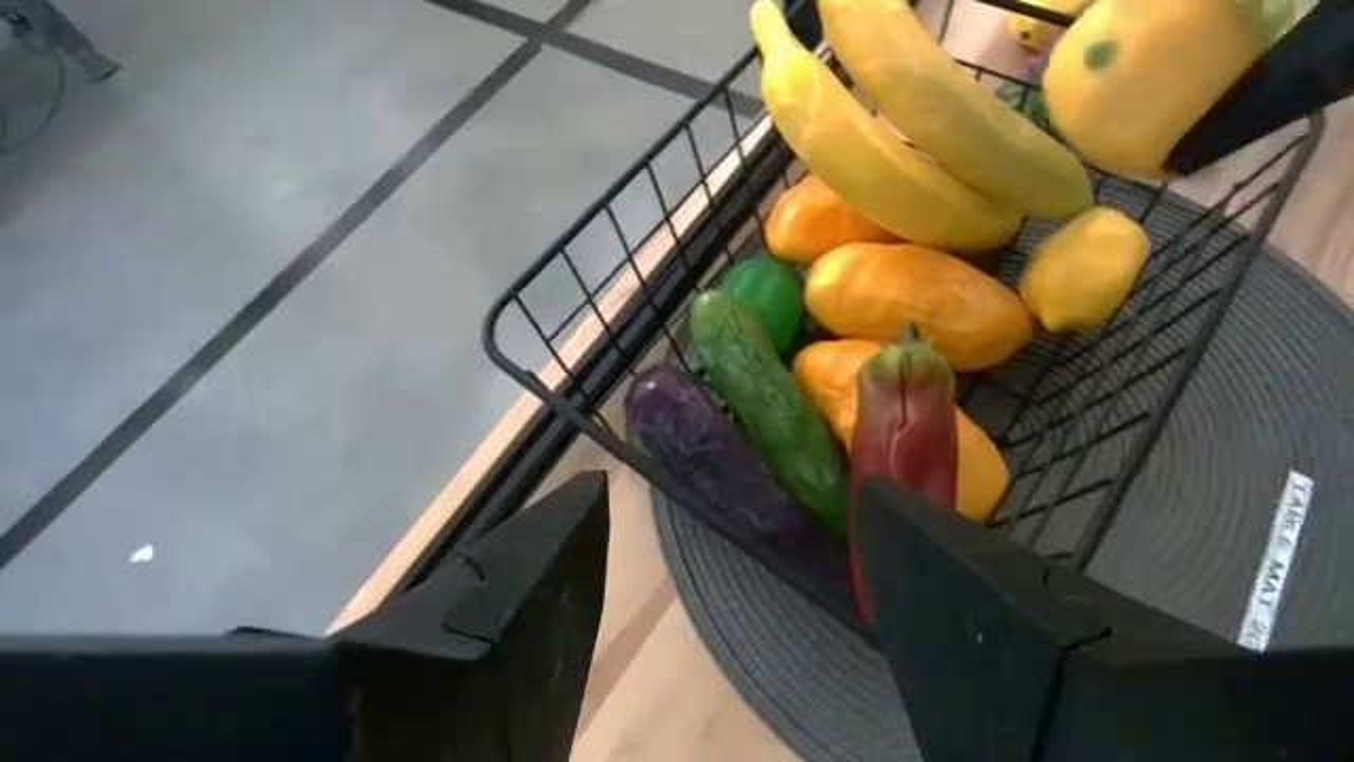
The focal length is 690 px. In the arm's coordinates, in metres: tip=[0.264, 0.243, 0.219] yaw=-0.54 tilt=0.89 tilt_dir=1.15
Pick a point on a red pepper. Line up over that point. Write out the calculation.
Red pepper: pixel (904, 443)
Going straight down, the gripper lands at: (787, 688)
Offset right in the image ≈ 0.054 m
Offset up in the image ≈ 0.079 m
Image right, in the arm's axes = (cos(yaw), sin(yaw)) = (cos(-0.54), sin(-0.54)) = (0.858, -0.514)
Image up, in the arm's axes = (-sin(yaw), cos(yaw)) = (0.514, 0.858)
Move = offset right × image right + offset up × image up = 0.054 × (0.858, -0.514) + 0.079 × (0.514, 0.858) = (0.087, 0.040) m
Target = tip + move = (0.264, 0.243) + (0.087, 0.040) = (0.351, 0.283) m
Length of the move = √(0.087² + 0.040²) = 0.096 m
Lined up before moving (within 0.02 m)? 0.096 ≥ 0.02, so no
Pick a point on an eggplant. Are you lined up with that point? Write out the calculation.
Eggplant: pixel (709, 460)
Going straight down, the gripper lands at: (787, 688)
Offset right in the image ≈ -0.024 m
Offset up in the image ≈ 0.080 m
Image right, in the arm's axes = (cos(yaw), sin(yaw)) = (cos(-0.54), sin(-0.54)) = (0.858, -0.514)
Image up, in the arm's axes = (-sin(yaw), cos(yaw)) = (0.514, 0.858)
Move = offset right × image right + offset up × image up = -0.024 × (0.858, -0.514) + 0.080 × (0.514, 0.858) = (0.021, 0.081) m
Target = tip + move = (0.264, 0.243) + (0.021, 0.081) = (0.285, 0.324) m
Length of the move = √(0.021² + 0.081²) = 0.084 m
Lined up (within 0.02 m)? 0.084 ≥ 0.02, so no
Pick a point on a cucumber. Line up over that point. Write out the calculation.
Cucumber: pixel (766, 398)
Going straight down, the gripper lands at: (787, 688)
Offset right in the image ≈ 0.002 m
Offset up in the image ≈ 0.113 m
Image right, in the arm's axes = (cos(yaw), sin(yaw)) = (cos(-0.54), sin(-0.54)) = (0.858, -0.514)
Image up, in the arm's axes = (-sin(yaw), cos(yaw)) = (0.514, 0.858)
Move = offset right × image right + offset up × image up = 0.002 × (0.858, -0.514) + 0.113 × (0.514, 0.858) = (0.060, 0.096) m
Target = tip + move = (0.264, 0.243) + (0.060, 0.096) = (0.324, 0.339) m
Length of the move = √(0.060² + 0.096²) = 0.113 m
Lined up before moving (within 0.02 m)? 0.113 ≥ 0.02, so no
